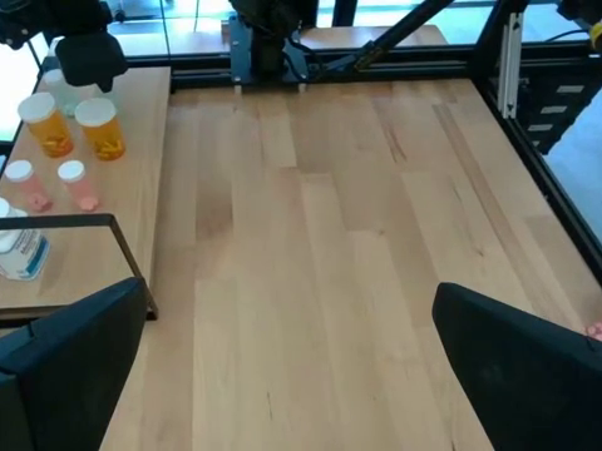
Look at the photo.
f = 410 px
Is the white bottle at (13, 249) to the gripper's left or to its right?
(1) left
(2) right
Answer: (1)
100 millimeters forward along the gripper axis — would that still leave it short of the white bottle at (13, 249)?
(1) Yes
(2) No
Answer: (1)
